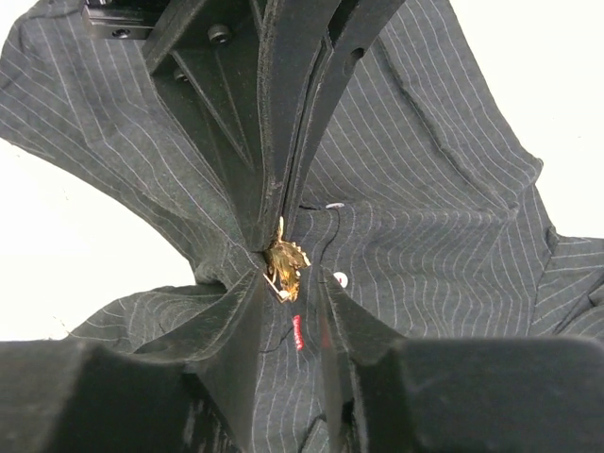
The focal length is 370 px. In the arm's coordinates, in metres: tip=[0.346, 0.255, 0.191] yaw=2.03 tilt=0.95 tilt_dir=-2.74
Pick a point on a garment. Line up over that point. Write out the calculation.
Garment: pixel (447, 247)
Going straight down, the gripper lands at: (289, 277)
Offset right in the image ≈ 0.138 m
Offset up in the image ≈ 0.015 m
Image right, in the arm's axes = (cos(yaw), sin(yaw)) = (cos(2.03), sin(2.03)) = (-0.443, 0.896)
Image up, in the arm's axes = (-sin(yaw), cos(yaw)) = (-0.896, -0.443)
Move = offset right × image right + offset up × image up = 0.138 × (-0.443, 0.896) + 0.015 × (-0.896, -0.443) = (-0.075, 0.117) m
Goal = tip + move = (0.346, 0.255) + (-0.075, 0.117) = (0.271, 0.372) m
Length of the move = √((-0.075)² + 0.117²) = 0.139 m
Lined up already (within 0.02 m)? 0.139 ≥ 0.02, so no
